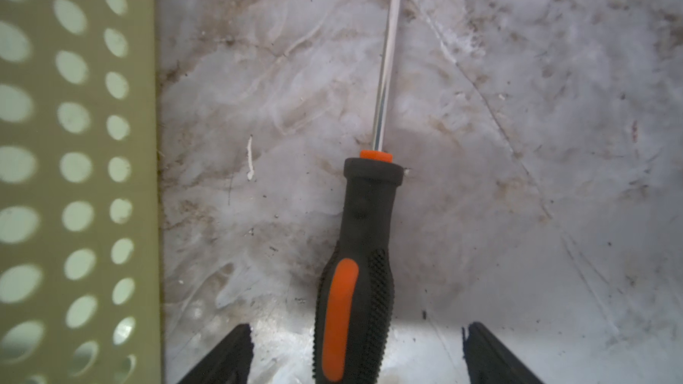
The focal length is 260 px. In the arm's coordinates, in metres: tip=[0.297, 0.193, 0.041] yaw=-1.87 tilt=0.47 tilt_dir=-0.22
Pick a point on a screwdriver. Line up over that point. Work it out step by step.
Screwdriver: at (354, 311)
Spot straight below the gripper: (362, 338)
Error right in the picture ≈ -0.003 m
Error up in the picture ≈ 0.011 m
Picture right, in the arm's axes = (cos(yaw), sin(yaw)) = (cos(-1.87), sin(-1.87)) = (-0.295, -0.956)
Picture up, in the arm's axes = (-sin(yaw), cos(yaw)) = (0.956, -0.295)
Move = error right × picture right + error up × picture up = -0.003 × (-0.295, -0.956) + 0.011 × (0.956, -0.295) = (0.011, 0.000) m
Goal = tip + move = (0.297, 0.193) + (0.011, 0.000) = (0.308, 0.193) m
Length of the move = √(0.011² + 0.000²) = 0.011 m
Lined up before moving (within 0.02 m)? 0.011 < 0.02, so yes
